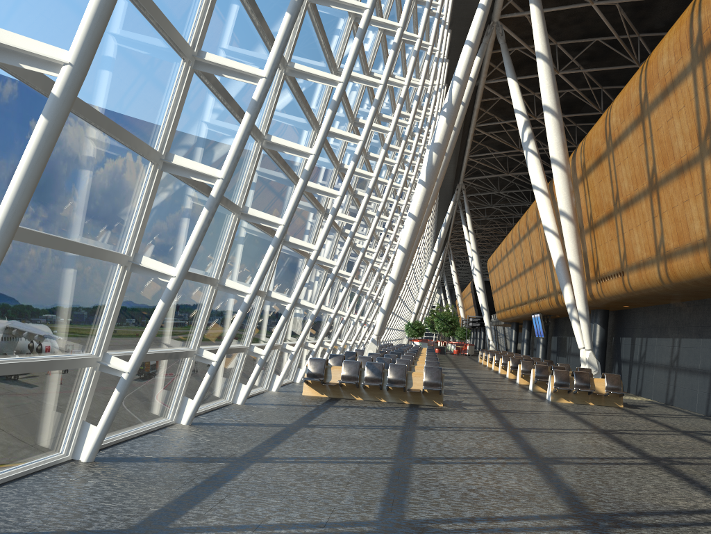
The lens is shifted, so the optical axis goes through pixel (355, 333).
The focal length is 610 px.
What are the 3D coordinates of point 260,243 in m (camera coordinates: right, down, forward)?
(-1.67, -1.59, 10.77)

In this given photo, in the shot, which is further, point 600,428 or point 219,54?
point 600,428

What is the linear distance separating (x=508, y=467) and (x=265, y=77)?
17.5 feet

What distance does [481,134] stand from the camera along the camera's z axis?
4606 cm

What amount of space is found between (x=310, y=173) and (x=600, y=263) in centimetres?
1306

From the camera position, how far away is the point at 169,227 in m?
7.26

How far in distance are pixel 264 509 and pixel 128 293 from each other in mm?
3040

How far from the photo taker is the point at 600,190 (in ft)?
58.4

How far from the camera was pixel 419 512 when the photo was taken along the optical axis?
18.0 feet

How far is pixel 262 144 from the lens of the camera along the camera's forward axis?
911cm

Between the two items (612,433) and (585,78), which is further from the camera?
(585,78)

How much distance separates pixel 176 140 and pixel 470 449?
561cm

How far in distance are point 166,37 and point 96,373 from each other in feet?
11.4

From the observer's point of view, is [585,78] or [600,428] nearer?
[600,428]

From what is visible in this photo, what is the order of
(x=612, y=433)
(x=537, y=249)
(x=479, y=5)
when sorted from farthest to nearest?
(x=537, y=249)
(x=479, y=5)
(x=612, y=433)

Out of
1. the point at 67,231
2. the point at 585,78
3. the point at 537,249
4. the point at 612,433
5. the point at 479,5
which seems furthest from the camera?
the point at 585,78

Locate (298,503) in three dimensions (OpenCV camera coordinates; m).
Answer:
(-0.51, 1.53, 5.53)

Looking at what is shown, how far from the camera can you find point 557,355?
34261 mm

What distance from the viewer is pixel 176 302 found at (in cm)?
814

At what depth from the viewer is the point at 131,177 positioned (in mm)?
6123

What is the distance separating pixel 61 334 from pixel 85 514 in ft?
6.09

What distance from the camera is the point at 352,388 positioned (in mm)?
14193

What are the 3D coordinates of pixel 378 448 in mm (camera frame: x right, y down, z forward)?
(309, 1568, 8388)
